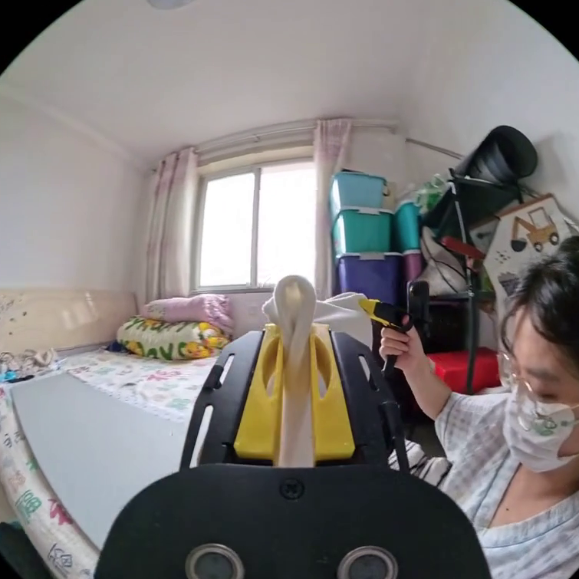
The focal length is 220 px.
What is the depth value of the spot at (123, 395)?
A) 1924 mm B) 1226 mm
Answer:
B
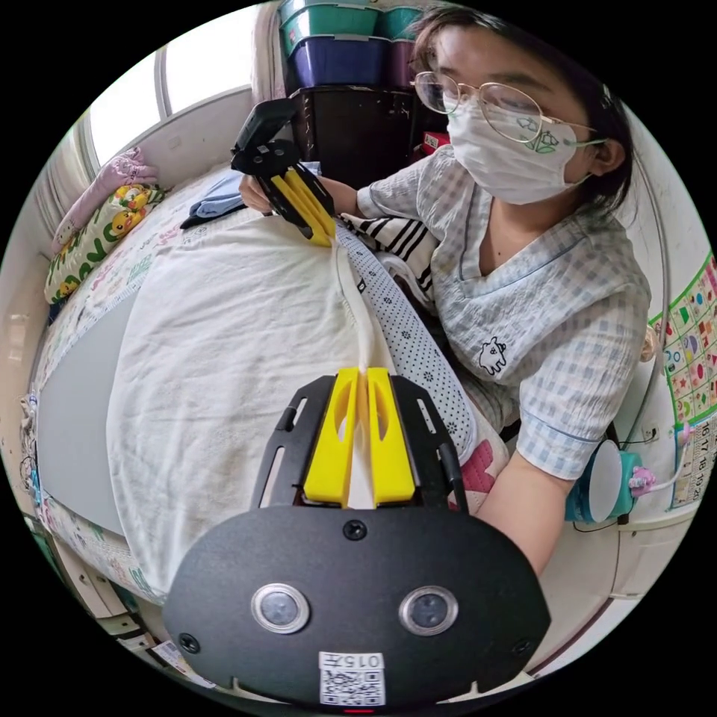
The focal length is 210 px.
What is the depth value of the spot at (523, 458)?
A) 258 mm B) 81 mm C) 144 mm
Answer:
A
